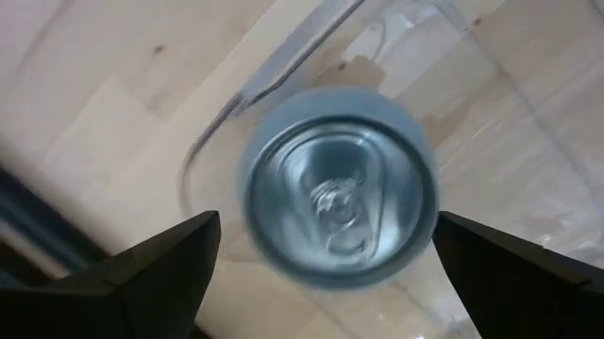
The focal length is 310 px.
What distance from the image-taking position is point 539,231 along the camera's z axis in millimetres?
224

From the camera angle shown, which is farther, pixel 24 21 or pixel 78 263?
pixel 78 263

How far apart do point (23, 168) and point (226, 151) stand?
15.6 cm

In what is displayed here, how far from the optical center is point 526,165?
8.25 inches

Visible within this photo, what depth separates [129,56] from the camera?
0.20 metres

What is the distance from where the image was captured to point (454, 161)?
21.1cm

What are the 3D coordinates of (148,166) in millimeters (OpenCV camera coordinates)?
(-113, -5, 221)

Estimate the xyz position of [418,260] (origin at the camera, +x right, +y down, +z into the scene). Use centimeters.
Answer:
(8.8, 6.8, 23.6)

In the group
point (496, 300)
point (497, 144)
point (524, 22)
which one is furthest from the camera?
point (497, 144)

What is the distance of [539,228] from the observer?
0.22 meters

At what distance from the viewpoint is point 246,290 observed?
0.25m

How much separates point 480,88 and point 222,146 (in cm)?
17.6

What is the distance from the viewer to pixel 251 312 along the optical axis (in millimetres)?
257

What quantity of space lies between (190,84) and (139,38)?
4.2cm

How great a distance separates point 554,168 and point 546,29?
0.300 feet

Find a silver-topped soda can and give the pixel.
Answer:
(340, 193)

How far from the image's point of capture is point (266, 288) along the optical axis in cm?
24.9

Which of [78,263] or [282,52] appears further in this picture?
[78,263]
